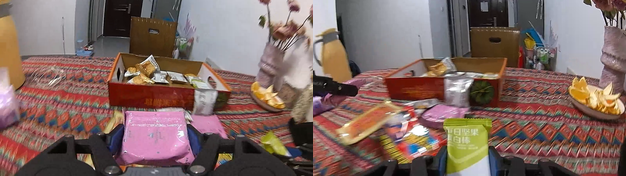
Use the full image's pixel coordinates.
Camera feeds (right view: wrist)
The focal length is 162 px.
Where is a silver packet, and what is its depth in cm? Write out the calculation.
Location: (458, 91)
Edge pixels: (444, 87), (469, 91)
Size in pixels = sqrt((469 - 444)^2 + (91 - 87)^2) = 25 px
Physical size: about 5.8 cm
Distance from the camera = focal length * physical size / size in pixels = 162 * 5.8 / 25 = 37.6 cm
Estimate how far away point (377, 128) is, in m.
0.322
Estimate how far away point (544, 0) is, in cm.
211.6
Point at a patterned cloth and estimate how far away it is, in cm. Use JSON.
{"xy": [543, 124], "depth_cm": 30.1}
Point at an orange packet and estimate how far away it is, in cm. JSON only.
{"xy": [367, 124], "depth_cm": 32.5}
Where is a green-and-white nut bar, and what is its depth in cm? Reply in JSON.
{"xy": [467, 150], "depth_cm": 13.0}
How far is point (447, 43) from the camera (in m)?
3.389
